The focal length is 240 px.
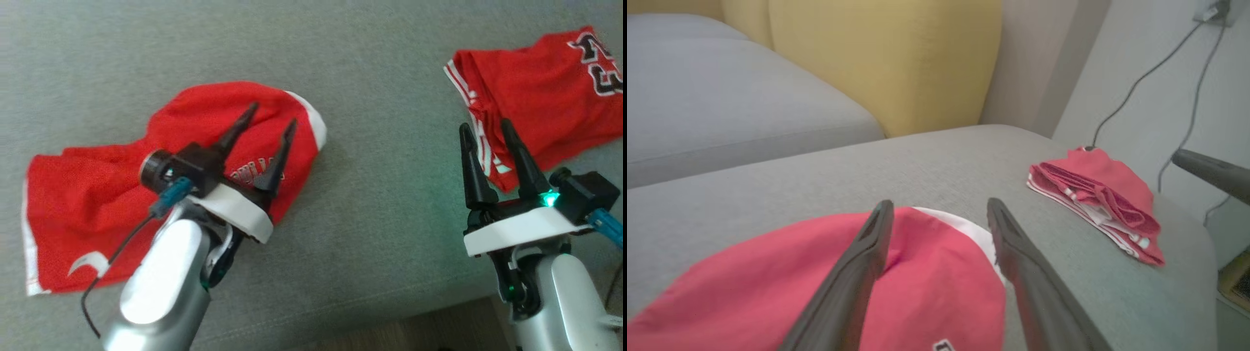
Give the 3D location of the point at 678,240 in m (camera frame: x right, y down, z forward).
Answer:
(-0.201, 0.043, 0.173)

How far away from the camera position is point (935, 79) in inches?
22.01

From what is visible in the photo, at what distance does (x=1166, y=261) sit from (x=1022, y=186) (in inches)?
7.55

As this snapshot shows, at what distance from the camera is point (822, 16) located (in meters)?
0.730

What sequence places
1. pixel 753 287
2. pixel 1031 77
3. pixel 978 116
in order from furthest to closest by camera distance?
1. pixel 978 116
2. pixel 1031 77
3. pixel 753 287

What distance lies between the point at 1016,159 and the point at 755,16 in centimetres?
159.9

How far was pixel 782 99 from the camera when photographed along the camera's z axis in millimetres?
496

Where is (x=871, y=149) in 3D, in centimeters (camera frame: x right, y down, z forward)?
(-10.2, -5.6, 36.4)

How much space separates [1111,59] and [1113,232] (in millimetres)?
685

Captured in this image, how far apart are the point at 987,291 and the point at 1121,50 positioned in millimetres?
878

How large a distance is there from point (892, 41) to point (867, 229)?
58.2 cm

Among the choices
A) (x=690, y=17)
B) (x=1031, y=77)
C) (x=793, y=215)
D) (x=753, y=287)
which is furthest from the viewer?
(x=690, y=17)

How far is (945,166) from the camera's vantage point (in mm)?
339

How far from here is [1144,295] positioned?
0.743ft

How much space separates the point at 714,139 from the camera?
14.63 inches

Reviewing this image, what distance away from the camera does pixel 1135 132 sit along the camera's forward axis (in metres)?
0.709

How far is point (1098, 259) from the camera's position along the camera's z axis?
0.813 ft

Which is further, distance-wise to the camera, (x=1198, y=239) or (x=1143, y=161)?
(x=1143, y=161)

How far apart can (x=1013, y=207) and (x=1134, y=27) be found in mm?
755

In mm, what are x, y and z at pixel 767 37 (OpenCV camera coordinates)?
(-868, -755, 1162)

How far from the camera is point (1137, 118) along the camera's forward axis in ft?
2.282

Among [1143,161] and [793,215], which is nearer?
[793,215]

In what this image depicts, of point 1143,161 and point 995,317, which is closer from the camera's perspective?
point 995,317
